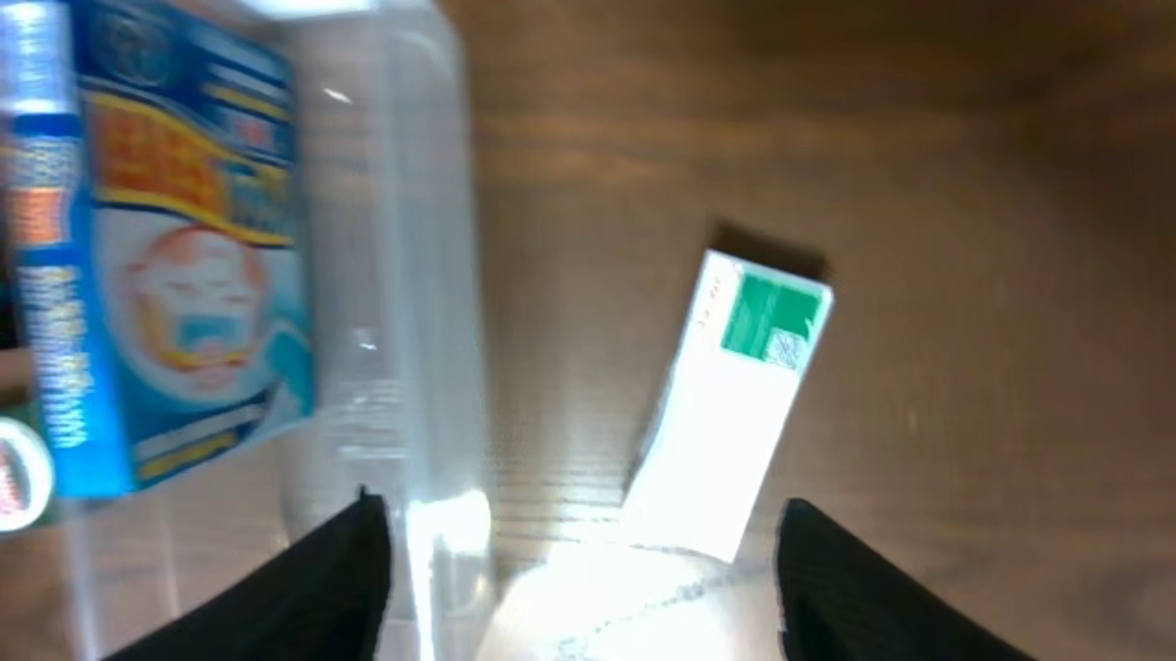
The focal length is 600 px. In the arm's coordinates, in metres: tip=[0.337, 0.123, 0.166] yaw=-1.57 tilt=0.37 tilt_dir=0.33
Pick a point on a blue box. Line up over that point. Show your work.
Blue box: at (157, 219)
Going straight down, the gripper lands at: (634, 375)
Offset right in the picture ≈ -0.163 m
Offset up in the picture ≈ 0.064 m
Picture right, in the arm's axes = (cos(yaw), sin(yaw)) = (cos(-1.57), sin(-1.57)) = (0.001, -1.000)
Picture up, in the arm's axes = (-sin(yaw), cos(yaw)) = (1.000, 0.001)
Move = offset right · picture right + offset up · picture up = -0.163 · (0.001, -1.000) + 0.064 · (1.000, 0.001) = (0.064, 0.163) m
Target = tip + move = (0.337, 0.123) + (0.064, 0.163) = (0.401, 0.286) m
Length of the move = √(0.064² + 0.163²) = 0.175 m
Lined up already (within 0.02 m)? 0.175 ≥ 0.02, so no
